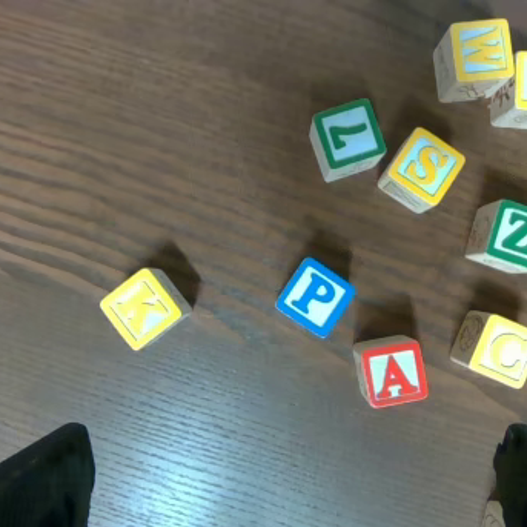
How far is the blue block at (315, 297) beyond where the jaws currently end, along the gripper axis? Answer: 146 millimetres
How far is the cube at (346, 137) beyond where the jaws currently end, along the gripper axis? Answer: 182 millimetres
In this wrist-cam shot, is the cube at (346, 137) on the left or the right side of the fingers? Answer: Right
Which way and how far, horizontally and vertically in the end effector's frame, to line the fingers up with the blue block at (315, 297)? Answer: 13 millimetres to the right; 45 millimetres down
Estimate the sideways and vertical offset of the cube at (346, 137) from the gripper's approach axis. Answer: 28 millimetres to the right; 25 millimetres up
